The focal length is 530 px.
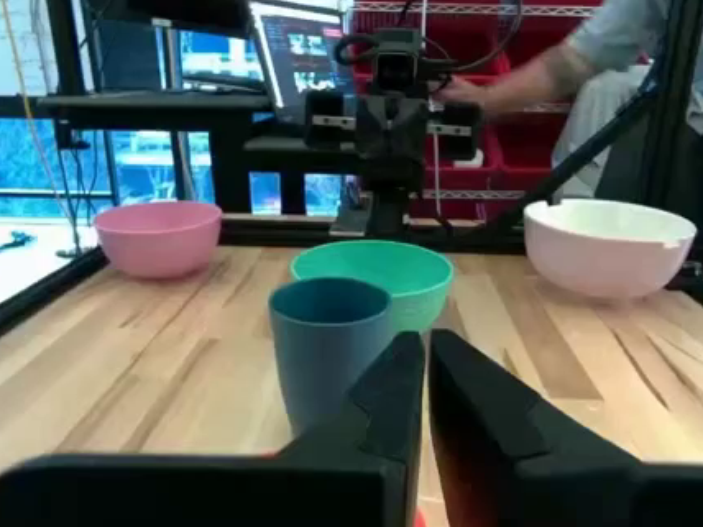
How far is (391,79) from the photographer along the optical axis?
58.6 centimetres

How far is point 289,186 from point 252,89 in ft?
1.014

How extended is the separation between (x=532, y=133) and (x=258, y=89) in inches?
52.40

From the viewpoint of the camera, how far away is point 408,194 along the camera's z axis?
0.731 m

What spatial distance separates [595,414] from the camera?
15.56 inches

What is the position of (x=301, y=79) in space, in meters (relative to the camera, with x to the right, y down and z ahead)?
(-0.111, -0.409, 1.191)

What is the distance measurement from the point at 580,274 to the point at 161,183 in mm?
3306

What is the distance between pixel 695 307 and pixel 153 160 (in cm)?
336.0

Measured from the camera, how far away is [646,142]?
0.698 m

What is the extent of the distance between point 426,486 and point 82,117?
108.1 centimetres

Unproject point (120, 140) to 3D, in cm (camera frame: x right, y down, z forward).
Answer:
(-144.9, -77.4, 339.1)

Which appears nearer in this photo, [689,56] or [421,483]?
[421,483]

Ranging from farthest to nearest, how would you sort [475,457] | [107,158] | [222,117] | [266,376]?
[107,158]
[222,117]
[266,376]
[475,457]

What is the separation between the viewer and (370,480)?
3.4 cm

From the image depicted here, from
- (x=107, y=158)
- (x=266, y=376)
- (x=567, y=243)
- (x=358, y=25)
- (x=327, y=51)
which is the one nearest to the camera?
(x=266, y=376)

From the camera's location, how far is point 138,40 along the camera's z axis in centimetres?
265.9

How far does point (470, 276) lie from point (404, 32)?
0.301m

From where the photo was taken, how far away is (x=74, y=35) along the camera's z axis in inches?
44.12

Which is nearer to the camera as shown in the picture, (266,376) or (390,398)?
(390,398)

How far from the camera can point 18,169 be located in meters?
3.311

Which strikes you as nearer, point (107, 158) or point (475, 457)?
point (475, 457)

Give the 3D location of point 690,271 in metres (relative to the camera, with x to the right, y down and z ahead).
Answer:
(0.442, 0.011, 0.672)

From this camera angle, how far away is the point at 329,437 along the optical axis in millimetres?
63
